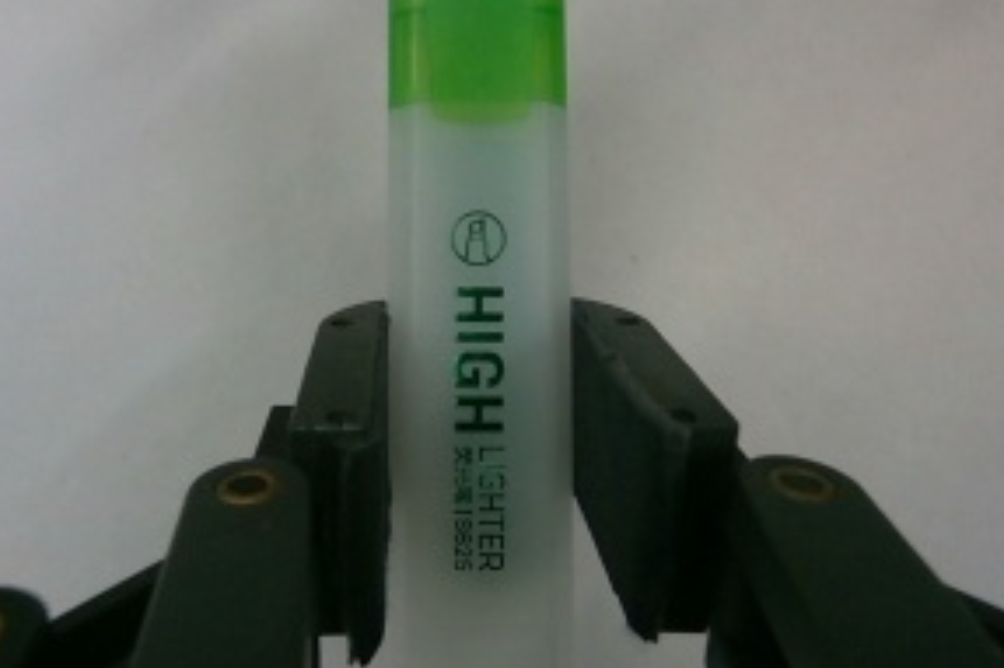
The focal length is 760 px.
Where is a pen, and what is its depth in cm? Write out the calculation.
Position in the image: (481, 292)
Opposite edges: (393, 309), (568, 309)
Apparent size = 568 - 393 = 175 px
Real size ≈ 2.0 cm
Distance from the camera = focal length × real size / apparent size = 760 × 2.0 / 175 = 8.7 cm
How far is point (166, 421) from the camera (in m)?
0.145
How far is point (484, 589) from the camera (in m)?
0.084
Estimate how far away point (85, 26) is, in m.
0.171
